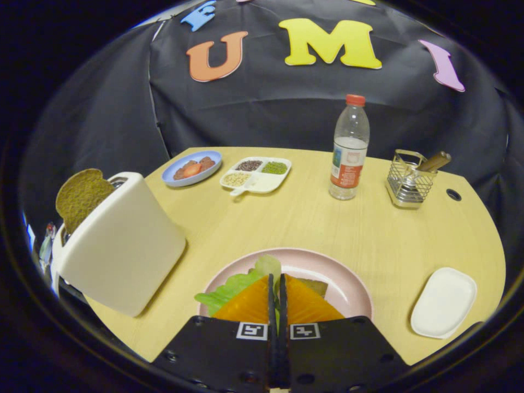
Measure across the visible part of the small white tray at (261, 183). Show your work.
Physical span ≈ 17.6 cm
Edge pixels: (220, 178), (288, 172)
Span in the image = sqrt((288 - 220)^2 + (178 - 172)^2) = 68 px
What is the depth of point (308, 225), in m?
0.308
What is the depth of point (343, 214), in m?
0.325
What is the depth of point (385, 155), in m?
0.611
